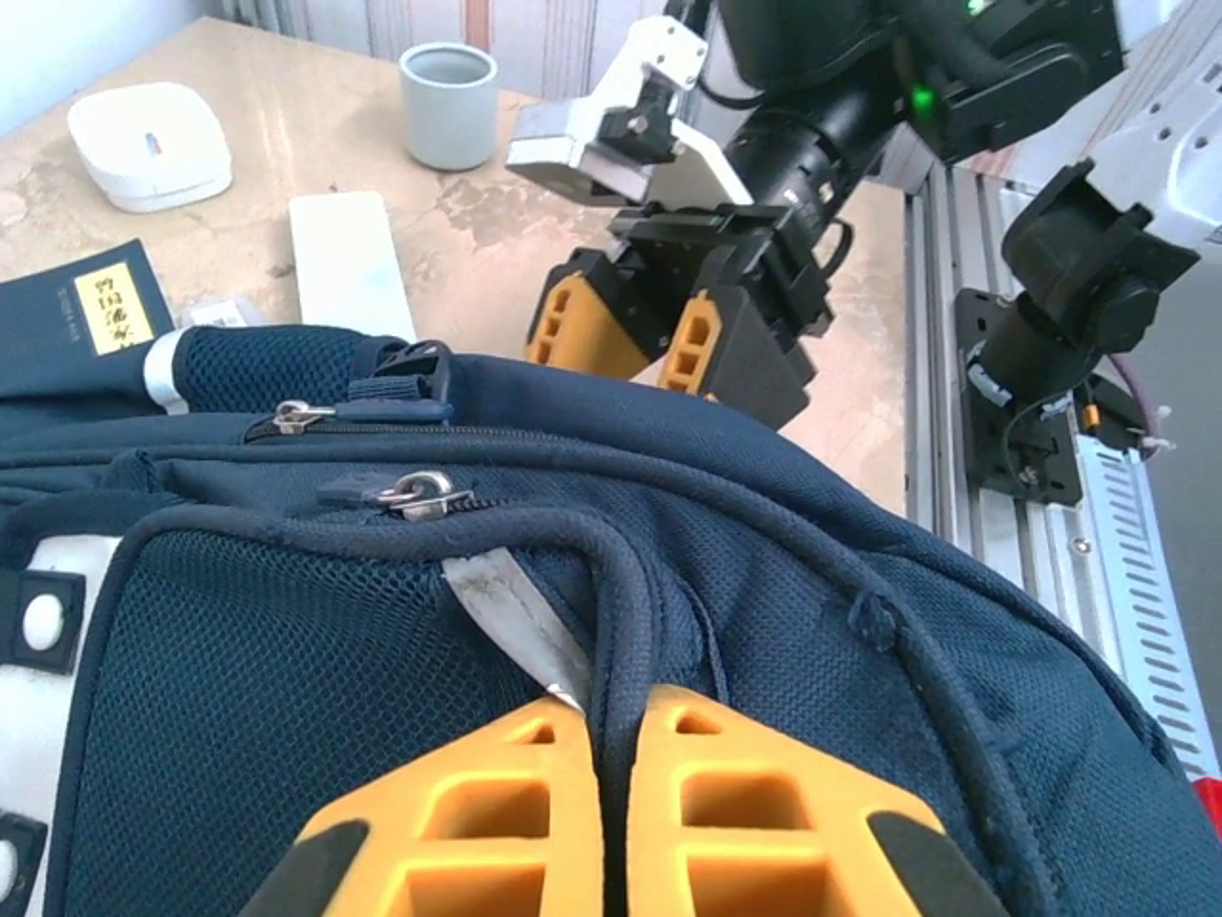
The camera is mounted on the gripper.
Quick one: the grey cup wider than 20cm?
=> no
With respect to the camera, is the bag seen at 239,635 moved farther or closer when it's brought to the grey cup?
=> farther
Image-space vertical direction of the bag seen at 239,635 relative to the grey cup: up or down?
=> down
